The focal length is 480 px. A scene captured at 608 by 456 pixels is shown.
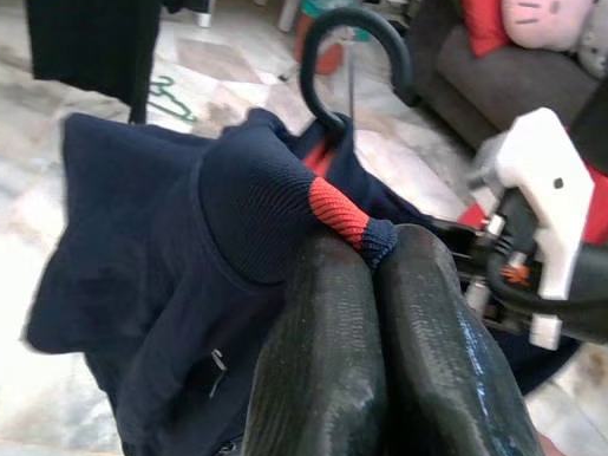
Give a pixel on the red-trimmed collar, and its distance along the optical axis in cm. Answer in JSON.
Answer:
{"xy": [341, 216], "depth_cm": 8.1}

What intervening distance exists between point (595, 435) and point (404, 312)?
4.252 feet

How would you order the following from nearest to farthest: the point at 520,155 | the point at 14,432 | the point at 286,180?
the point at 286,180 → the point at 520,155 → the point at 14,432

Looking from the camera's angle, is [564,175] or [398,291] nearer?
[398,291]

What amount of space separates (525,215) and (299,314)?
150 millimetres

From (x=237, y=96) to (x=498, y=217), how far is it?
4.463 ft

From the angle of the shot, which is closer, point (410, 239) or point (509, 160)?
point (410, 239)

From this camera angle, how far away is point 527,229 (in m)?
0.187

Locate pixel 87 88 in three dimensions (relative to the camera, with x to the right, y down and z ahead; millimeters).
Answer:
(-466, -303, 1045)

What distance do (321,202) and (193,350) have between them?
4.49 inches

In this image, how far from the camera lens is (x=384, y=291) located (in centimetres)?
7.0

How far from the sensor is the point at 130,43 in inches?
37.46

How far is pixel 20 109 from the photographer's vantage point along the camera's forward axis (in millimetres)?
1123

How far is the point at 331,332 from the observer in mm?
60

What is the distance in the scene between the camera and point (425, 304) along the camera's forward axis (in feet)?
0.210

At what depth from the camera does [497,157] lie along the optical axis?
0.605 feet

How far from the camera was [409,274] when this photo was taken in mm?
70

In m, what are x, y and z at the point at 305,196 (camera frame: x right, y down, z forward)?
(0.000, -0.006, 0.089)
